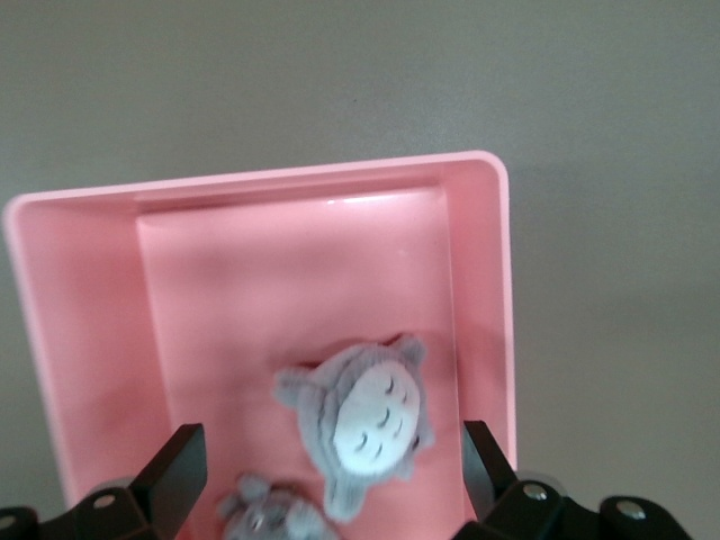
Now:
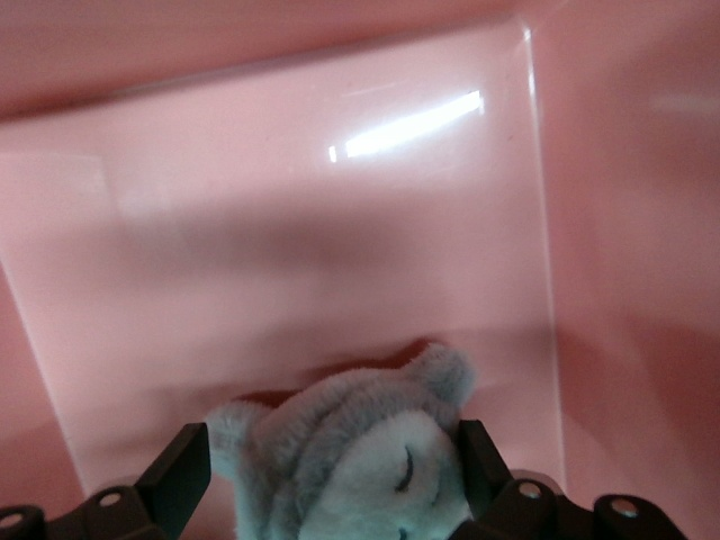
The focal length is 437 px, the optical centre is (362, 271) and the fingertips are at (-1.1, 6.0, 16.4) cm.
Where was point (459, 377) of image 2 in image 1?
[417, 350]
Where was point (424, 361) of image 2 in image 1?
[400, 342]
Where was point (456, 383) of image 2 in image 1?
[415, 353]
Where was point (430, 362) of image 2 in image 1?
[403, 343]
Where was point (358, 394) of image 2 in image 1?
[367, 351]
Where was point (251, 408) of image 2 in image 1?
[303, 368]
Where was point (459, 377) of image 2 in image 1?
[417, 350]
